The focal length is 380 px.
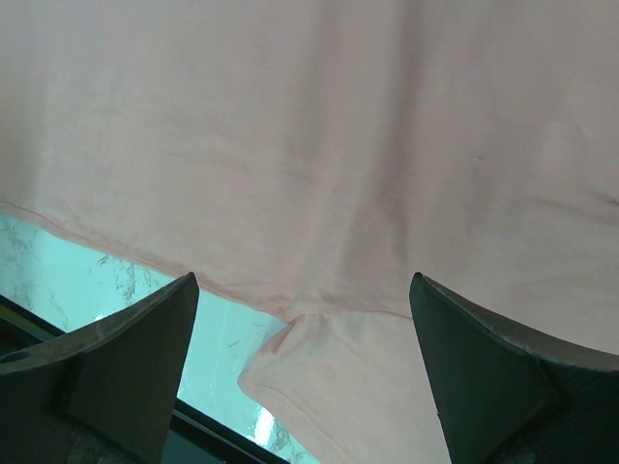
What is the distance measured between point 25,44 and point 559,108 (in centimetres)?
41.6

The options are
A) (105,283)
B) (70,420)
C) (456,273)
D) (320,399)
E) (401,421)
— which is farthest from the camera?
(105,283)

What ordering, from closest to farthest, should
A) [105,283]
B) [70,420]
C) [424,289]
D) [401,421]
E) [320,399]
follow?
1. [70,420]
2. [424,289]
3. [401,421]
4. [320,399]
5. [105,283]

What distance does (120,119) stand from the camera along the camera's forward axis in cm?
30.5

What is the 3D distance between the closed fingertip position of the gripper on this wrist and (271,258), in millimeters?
127

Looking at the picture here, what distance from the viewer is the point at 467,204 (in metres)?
0.218

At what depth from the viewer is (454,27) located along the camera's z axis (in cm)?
20.5

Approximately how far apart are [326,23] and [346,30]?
1.4 centimetres

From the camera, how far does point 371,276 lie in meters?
0.248

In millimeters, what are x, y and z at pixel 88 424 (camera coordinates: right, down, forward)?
(-45, 39, 76)

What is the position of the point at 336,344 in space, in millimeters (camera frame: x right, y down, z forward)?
(20, 79, 266)

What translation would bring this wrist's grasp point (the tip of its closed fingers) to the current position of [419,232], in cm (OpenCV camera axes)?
(7.0, -2.1, 8.2)

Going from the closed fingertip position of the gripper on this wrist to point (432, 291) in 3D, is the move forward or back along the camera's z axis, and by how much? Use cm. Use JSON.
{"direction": "back", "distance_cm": 2.4}

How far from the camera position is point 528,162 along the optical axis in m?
0.202

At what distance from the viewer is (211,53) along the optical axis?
263 mm

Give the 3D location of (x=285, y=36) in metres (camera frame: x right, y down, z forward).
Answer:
(-0.014, -0.126, 0.241)

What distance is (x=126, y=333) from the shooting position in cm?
9.2

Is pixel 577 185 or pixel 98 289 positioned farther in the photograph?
pixel 98 289

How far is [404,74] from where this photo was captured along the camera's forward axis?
21.8 cm

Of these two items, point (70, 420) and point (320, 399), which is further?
point (320, 399)

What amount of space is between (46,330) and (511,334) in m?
0.453

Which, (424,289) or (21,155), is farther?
(21,155)

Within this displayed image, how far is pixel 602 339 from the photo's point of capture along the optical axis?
20.4 centimetres

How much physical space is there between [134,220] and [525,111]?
0.293 metres

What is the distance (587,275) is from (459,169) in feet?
0.289

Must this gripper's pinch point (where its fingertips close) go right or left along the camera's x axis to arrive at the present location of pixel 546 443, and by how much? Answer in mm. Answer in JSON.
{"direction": "right", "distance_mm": 45}

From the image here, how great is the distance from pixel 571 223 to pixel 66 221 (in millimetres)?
398
